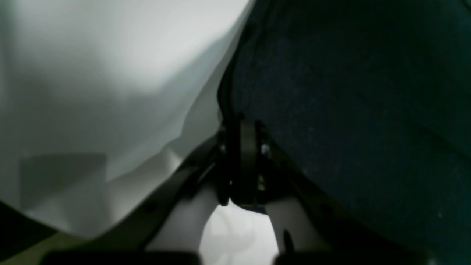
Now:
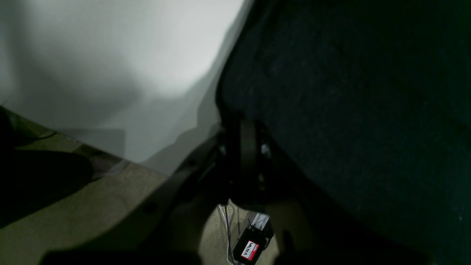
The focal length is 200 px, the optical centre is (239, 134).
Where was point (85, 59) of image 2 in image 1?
[60, 152]
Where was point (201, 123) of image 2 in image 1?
hidden
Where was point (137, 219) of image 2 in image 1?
on the gripper
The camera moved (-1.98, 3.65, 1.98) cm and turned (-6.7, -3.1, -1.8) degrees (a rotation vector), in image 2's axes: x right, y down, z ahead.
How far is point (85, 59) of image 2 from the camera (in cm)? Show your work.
Match in image 1: (60, 152)
Lens distortion: small
Corrected for the turn = (60, 152) rotated by (6.7, 3.1, 1.8) degrees = (79, 123)
Shift in y = 123 - 59 = 64 px
Pixels from centre = 123 - 134 = -11 px
Depth = (focal length * move down - pixels from centre * move ahead) / shift = (200 * 3.65 - (-11) * 1.98) / 64 = (730 - (-21.78)) / 64 = 751.78 / 64 = 11.7 cm
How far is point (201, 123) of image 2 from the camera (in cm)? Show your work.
Match in image 1: hidden, so can't triangulate
Depth by eye ~ 12.4 cm
